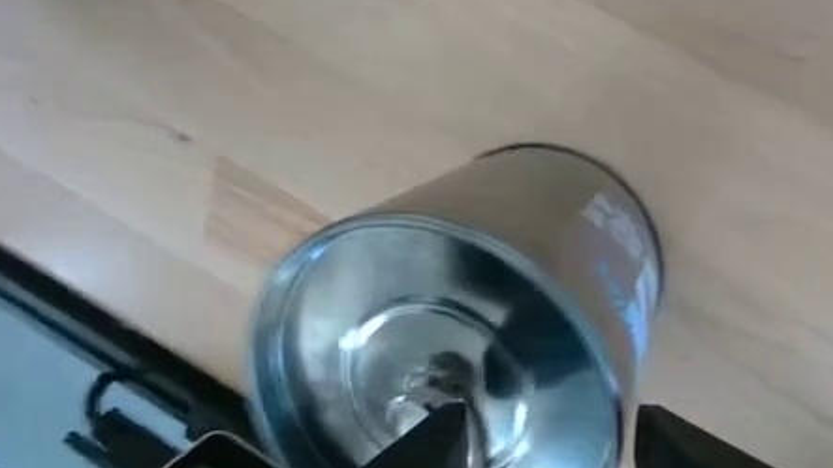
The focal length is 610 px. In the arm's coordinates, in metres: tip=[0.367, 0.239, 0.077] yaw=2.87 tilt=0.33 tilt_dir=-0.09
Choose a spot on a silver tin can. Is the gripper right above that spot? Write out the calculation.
Silver tin can: pixel (542, 408)
Where the gripper would land: (560, 428)
Gap right in the image ~ -0.003 m
Gap up in the image ~ 0.003 m
Image right, in the arm's axes = (cos(yaw), sin(yaw)) = (cos(2.87), sin(2.87)) = (-0.963, 0.268)
Image up, in the arm's axes = (-sin(yaw), cos(yaw)) = (-0.268, -0.963)
Move = gap right * image right + gap up * image up = -0.003 * (-0.963, 0.268) + 0.003 * (-0.268, -0.963) = (0.002, -0.004) m
Target = tip + move = (0.367, 0.239) + (0.002, -0.004) = (0.369, 0.235) m
Distance to move = sqrt(0.002**2 + (-0.004)**2) = 0.004 m
Lined up (within 0.02 m)? 0.004 < 0.02, so yes
